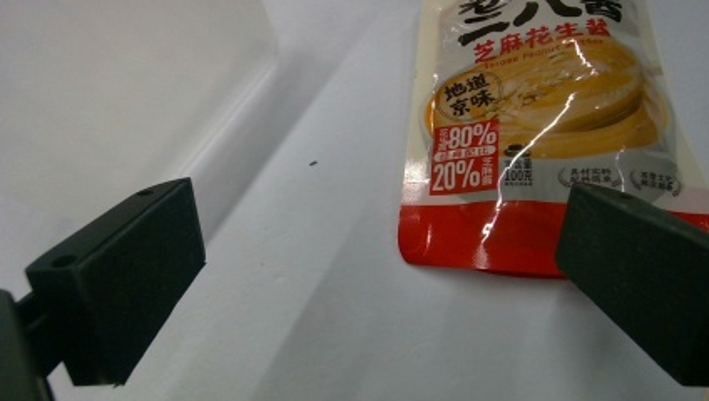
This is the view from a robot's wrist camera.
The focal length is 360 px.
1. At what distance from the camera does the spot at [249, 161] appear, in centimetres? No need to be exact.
17 centimetres
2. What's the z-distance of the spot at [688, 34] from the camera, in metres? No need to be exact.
0.14 metres
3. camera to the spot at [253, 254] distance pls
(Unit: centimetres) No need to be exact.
15 centimetres
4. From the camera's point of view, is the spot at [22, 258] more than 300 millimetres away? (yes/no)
No
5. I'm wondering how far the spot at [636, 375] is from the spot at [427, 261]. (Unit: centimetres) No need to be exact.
6 centimetres
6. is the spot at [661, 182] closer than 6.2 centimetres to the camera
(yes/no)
No
